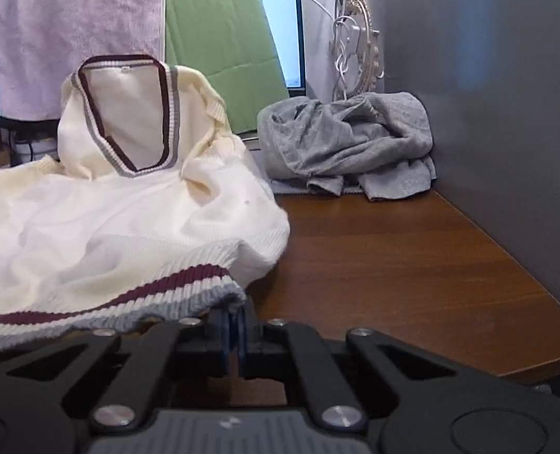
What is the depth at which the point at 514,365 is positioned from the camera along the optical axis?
0.169 meters

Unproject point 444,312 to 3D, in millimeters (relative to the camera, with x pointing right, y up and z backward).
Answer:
(101, -52, -219)

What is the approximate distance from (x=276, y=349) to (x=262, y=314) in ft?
0.427

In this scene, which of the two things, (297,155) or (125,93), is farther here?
(125,93)

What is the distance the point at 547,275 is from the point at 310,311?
7.13 inches

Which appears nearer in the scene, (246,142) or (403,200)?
(403,200)

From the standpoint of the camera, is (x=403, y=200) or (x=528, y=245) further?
(x=403, y=200)

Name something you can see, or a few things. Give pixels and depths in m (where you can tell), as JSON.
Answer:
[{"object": "pink towel", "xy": [79, 9], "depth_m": 0.461}, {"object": "hem", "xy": [32, 311]}, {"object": "crumpled grey garment", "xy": [350, 145], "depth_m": 0.414}]

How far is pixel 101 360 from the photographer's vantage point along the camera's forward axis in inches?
2.86

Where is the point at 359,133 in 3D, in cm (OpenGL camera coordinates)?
(9.5, 10.9, -44.1)

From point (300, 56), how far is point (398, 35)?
0.501ft

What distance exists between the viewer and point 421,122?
430 mm

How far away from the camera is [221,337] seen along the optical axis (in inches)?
3.98

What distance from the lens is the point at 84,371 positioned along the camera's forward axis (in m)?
0.065

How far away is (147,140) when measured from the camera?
51.0cm

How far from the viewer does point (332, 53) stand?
0.633m

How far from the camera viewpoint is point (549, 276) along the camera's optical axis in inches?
9.15

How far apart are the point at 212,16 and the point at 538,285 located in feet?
1.677
